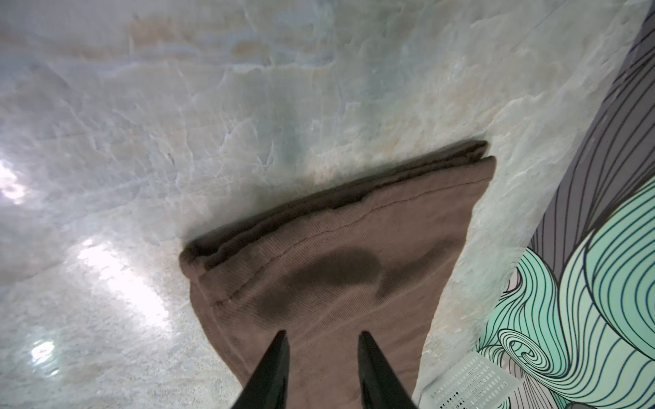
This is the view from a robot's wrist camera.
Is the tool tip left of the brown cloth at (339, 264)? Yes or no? Yes
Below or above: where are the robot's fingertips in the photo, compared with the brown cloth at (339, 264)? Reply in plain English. The robot's fingertips appear below the brown cloth at (339, 264) in the photo.
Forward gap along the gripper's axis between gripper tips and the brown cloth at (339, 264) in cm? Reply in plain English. Along where the gripper points, the separation between its tips and the brown cloth at (339, 264) is 5.8 cm.
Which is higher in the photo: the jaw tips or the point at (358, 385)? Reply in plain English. The jaw tips are higher in the photo.
